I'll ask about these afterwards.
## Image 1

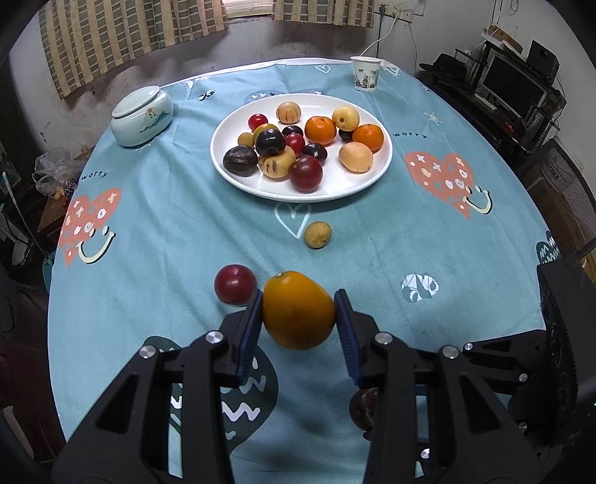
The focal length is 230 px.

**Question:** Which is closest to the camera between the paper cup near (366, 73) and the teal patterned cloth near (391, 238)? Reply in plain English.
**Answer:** The closer one is the teal patterned cloth.

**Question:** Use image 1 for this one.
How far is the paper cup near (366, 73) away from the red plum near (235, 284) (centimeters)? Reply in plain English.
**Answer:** The distance is about 50.1 centimetres.

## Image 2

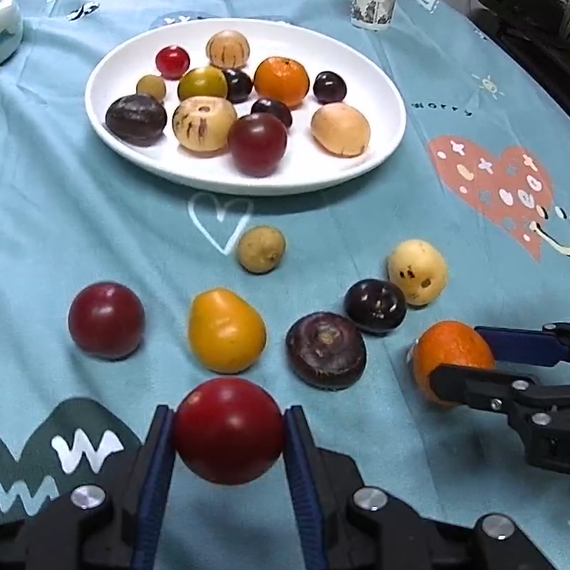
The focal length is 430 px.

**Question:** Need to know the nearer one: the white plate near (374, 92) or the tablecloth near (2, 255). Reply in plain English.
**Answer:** The closer one is the tablecloth.

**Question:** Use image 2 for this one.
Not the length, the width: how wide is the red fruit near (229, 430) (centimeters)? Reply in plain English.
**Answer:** Around 3.0 centimetres across.

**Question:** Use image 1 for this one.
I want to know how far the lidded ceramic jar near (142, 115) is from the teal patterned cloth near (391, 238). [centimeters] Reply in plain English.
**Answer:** It comes to 43.8 centimetres.

